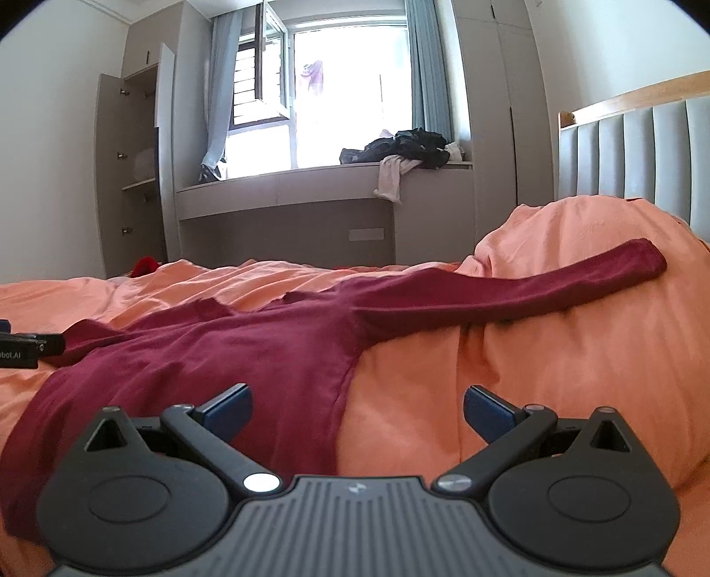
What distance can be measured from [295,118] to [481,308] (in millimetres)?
2512

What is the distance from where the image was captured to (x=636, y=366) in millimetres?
227

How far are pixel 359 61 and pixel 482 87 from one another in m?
1.261

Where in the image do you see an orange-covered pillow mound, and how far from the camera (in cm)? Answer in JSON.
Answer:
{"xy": [599, 231], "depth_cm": 43.1}

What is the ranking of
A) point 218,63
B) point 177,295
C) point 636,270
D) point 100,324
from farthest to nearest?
point 218,63
point 177,295
point 100,324
point 636,270

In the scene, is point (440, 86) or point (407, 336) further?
point (440, 86)

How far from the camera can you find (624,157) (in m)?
0.754

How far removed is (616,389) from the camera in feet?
0.735

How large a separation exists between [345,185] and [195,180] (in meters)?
1.138

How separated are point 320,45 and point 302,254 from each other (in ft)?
6.200

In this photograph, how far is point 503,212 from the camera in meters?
1.785

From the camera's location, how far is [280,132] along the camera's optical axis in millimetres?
2315

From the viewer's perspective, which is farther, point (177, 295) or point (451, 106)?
point (451, 106)

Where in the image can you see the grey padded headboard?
[630,151]

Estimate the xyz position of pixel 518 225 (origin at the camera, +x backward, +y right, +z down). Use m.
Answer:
(-0.809, 0.433, -0.234)

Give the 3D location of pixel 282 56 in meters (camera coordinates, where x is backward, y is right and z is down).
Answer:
(-2.023, -0.620, -2.049)

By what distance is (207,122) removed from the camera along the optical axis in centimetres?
203.8

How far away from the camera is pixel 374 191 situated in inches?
70.72

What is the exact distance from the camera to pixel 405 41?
207.5 centimetres
